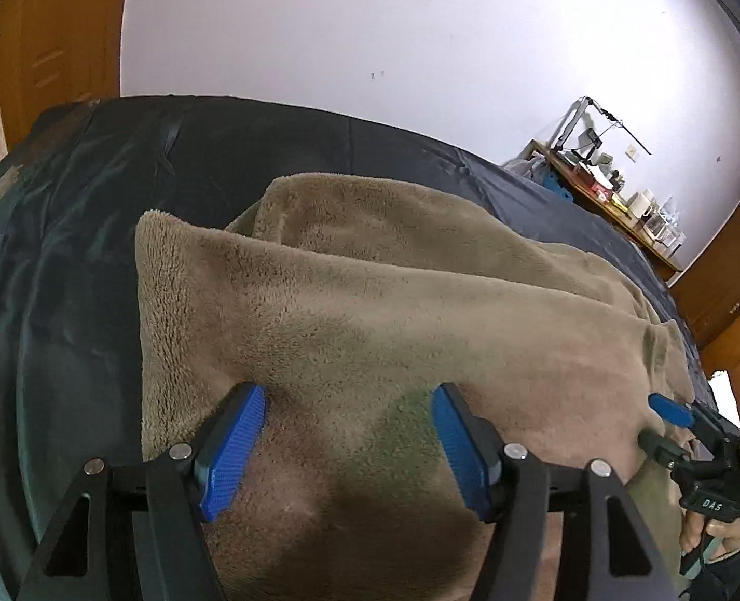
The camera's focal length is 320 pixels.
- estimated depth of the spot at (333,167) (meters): 0.251
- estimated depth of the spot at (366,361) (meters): 0.126
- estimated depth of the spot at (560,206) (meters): 0.426
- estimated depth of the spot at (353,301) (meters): 0.137
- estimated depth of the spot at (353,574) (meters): 0.081
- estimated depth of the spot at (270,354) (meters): 0.116
